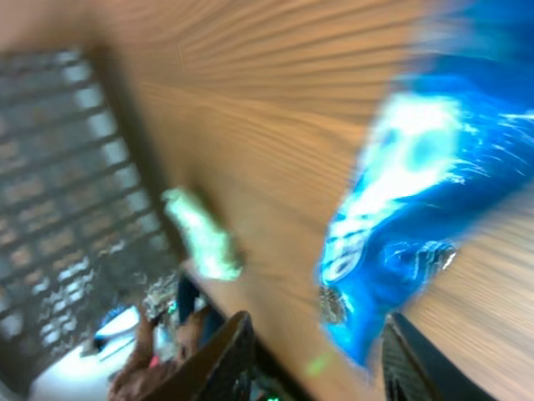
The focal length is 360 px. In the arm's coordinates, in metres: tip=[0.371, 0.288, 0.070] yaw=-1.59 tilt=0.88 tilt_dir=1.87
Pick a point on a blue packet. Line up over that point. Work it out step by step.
Blue packet: pixel (431, 212)
Where the gripper would land: (454, 222)
Offset right in the image ≈ -0.007 m
Offset up in the image ≈ 0.003 m
Image right, in the arm's axes = (cos(yaw), sin(yaw)) = (cos(-1.59), sin(-1.59)) = (-0.019, -1.000)
Image up, in the arm's axes = (-sin(yaw), cos(yaw)) = (1.000, -0.019)
Move = offset right × image right + offset up × image up = -0.007 × (-0.019, -1.000) + 0.003 × (1.000, -0.019) = (0.003, 0.007) m
Target = tip + move = (0.371, 0.288) + (0.003, 0.007) = (0.374, 0.295) m
Distance to move = √(0.003² + 0.007²) = 0.008 m
Lined up before moving (within 0.02 m)? 0.008 < 0.02, so yes
